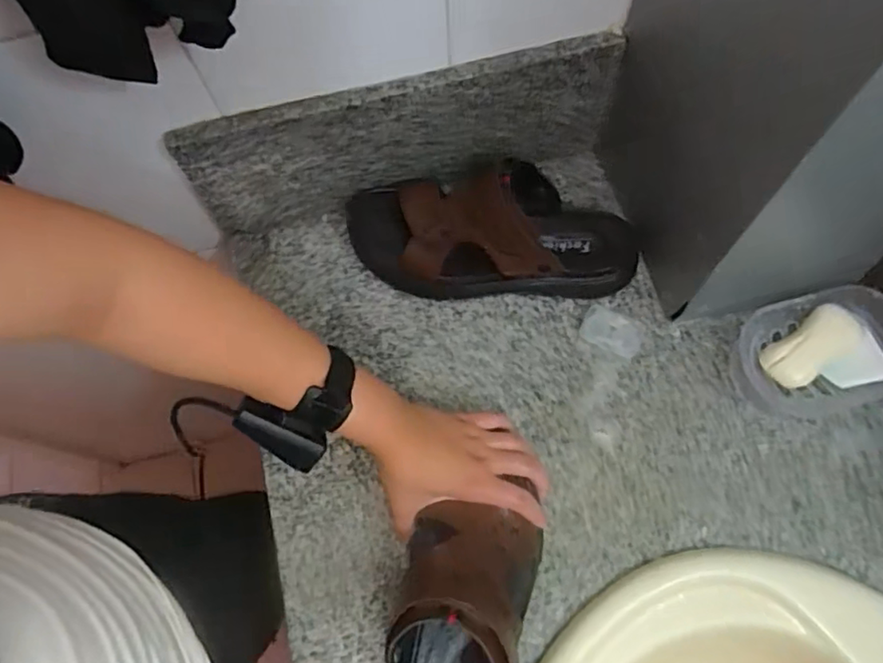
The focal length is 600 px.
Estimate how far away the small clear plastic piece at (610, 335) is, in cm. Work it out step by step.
Endpoints: (582, 319), (641, 345)
Actual size ~ 6.2 cm
Size in the image = sqrt((641 - 582)**2 + (345 - 319)**2) = 64 px
Distance from the camera = focal length * actual size / size in the image = 600 * 6.2 / 64 = 58.1 cm
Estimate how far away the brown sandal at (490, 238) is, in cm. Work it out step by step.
Endpoints: (348, 231), (631, 227)
Actual size ~ 27.7 cm
Size in the image = sqrt((631 - 348)**2 + (231 - 227)**2) = 283 px
Distance from the camera = focal length * actual size / size in the image = 600 * 27.7 / 283 = 58.7 cm
